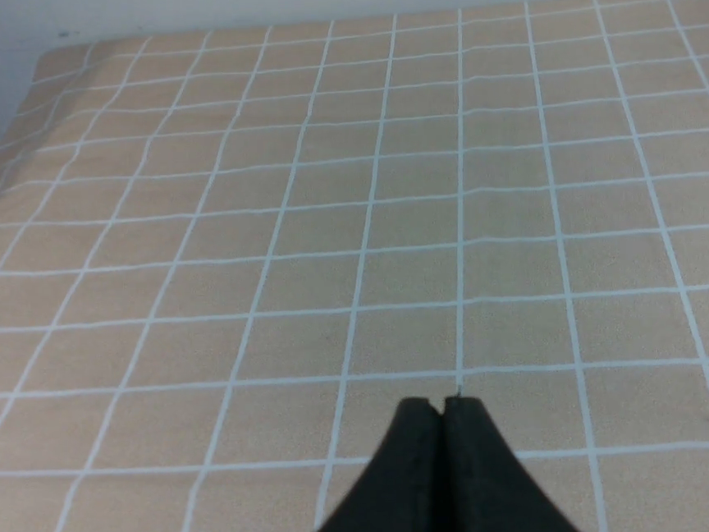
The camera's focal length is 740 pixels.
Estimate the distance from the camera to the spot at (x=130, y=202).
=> 16.1 inches from the camera.
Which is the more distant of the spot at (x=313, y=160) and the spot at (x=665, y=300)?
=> The spot at (x=313, y=160) is the farther one.
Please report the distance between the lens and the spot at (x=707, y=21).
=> Maybe 17.5 inches.
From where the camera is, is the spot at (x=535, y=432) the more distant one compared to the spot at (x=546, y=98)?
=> no
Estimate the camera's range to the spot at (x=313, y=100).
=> That's 18.0 inches.
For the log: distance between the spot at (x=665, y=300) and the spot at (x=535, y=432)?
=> ~3.3 inches
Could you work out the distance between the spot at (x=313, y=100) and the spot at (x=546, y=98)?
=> roughly 5.6 inches
